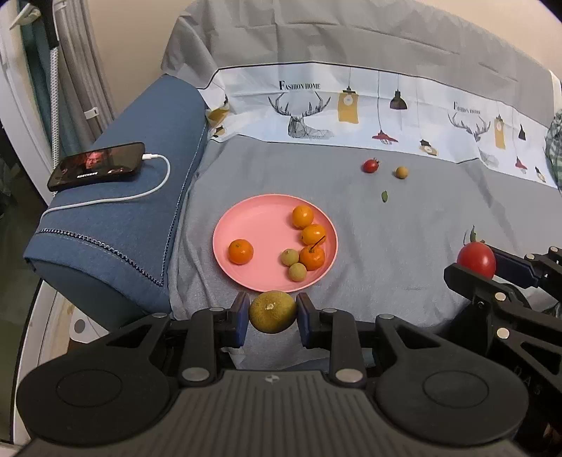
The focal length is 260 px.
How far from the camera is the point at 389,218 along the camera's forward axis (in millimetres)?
472

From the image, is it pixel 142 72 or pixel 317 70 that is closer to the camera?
pixel 317 70

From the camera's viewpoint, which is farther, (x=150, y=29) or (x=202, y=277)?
(x=150, y=29)

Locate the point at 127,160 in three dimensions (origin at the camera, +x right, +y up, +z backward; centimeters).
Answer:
(-20.8, 10.7, -31.7)

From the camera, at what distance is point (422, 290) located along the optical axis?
37.3 cm

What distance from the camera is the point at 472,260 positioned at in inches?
5.22

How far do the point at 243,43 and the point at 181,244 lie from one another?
580mm

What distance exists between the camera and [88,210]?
26.8cm

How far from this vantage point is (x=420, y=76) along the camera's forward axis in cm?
62.6

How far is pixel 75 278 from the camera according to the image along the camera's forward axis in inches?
9.34

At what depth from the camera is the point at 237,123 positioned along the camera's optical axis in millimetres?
685

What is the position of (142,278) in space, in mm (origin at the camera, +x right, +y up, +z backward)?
(-164, -52, -292)

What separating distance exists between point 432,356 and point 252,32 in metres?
0.791

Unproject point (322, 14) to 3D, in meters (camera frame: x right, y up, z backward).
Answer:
(0.135, 0.624, -0.528)

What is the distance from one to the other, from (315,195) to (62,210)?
17.39 inches

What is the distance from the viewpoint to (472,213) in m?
0.480

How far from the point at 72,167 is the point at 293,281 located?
0.387 meters

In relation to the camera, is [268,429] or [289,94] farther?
[289,94]

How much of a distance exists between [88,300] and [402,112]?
89.4cm

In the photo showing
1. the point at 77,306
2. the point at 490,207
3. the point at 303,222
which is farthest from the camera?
the point at 490,207

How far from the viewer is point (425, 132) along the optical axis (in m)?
0.672

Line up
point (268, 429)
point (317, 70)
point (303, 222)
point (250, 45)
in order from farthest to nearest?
point (317, 70) → point (250, 45) → point (303, 222) → point (268, 429)

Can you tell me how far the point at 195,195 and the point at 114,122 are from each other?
23.8cm
